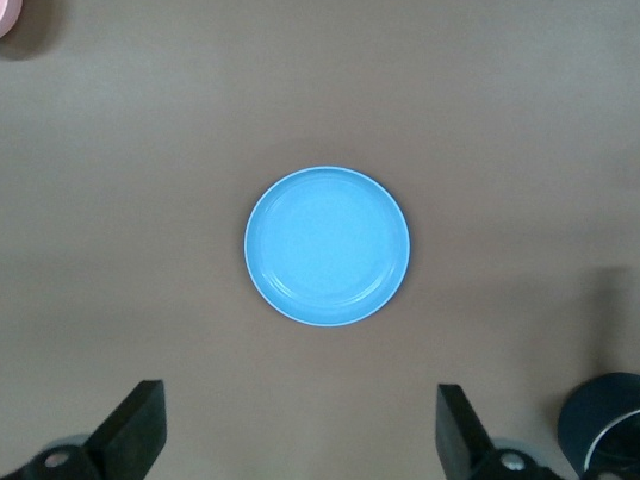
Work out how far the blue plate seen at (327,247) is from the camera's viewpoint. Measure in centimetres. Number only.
57.3
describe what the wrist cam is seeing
A round blue plate lies on a plain grey-beige surface, with two dark gripper fingers at the bottom, a dark cylindrical object at the lower right and a bit of something pink at the top left corner.
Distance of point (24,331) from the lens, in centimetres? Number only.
63.0
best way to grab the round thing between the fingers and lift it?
Pinch it by the raised rim
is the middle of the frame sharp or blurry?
Sharp
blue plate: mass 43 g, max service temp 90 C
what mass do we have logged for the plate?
43 g
